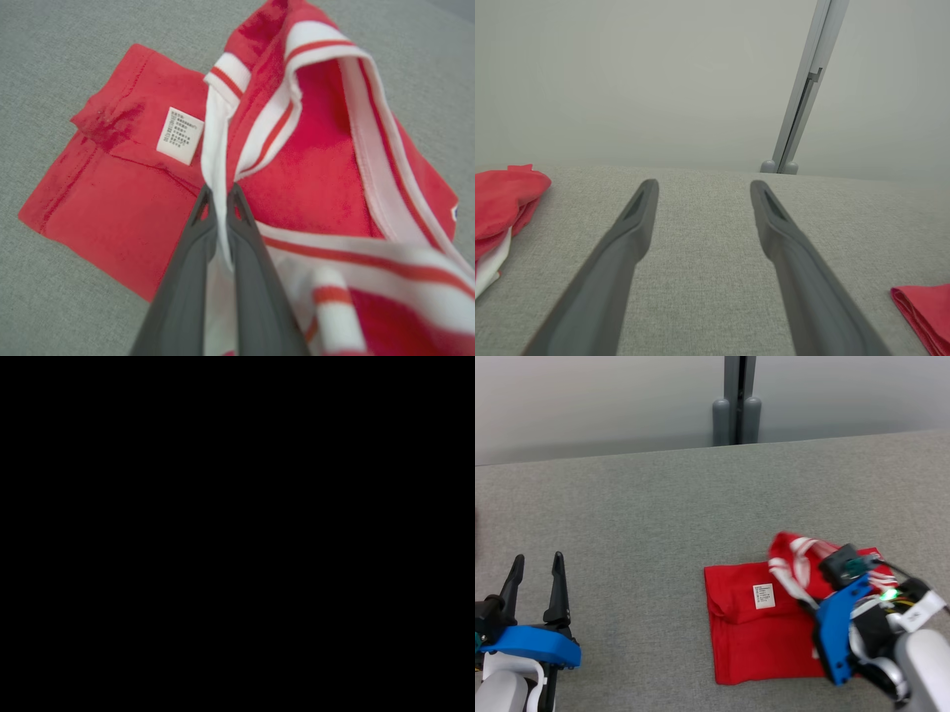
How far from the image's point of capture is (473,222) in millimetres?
182

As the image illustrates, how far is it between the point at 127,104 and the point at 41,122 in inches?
2.97

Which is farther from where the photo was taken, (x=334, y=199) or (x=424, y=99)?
(x=424, y=99)

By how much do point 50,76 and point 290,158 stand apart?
20.1cm

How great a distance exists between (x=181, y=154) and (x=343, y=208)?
11.7 centimetres

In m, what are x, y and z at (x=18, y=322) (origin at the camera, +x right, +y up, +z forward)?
(-0.150, -0.100, 0.150)

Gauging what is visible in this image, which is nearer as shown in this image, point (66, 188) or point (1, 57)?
point (66, 188)

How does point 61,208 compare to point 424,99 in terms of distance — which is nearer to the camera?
point 61,208

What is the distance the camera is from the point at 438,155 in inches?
7.59

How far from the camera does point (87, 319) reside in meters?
0.15

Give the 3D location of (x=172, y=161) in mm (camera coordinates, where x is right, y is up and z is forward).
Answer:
(-44, 11, 162)

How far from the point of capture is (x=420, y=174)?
179 millimetres

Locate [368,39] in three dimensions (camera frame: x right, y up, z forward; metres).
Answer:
(0.118, 0.125, 0.220)

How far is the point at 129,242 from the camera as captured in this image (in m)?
0.16

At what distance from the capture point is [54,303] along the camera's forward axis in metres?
0.15

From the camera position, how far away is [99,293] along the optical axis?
156 millimetres

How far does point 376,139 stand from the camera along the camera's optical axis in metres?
0.17

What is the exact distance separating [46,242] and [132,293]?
0.234 ft

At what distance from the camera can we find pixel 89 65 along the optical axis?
7.40 inches

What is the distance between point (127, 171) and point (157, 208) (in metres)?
0.03

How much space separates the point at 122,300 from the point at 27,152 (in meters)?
0.13
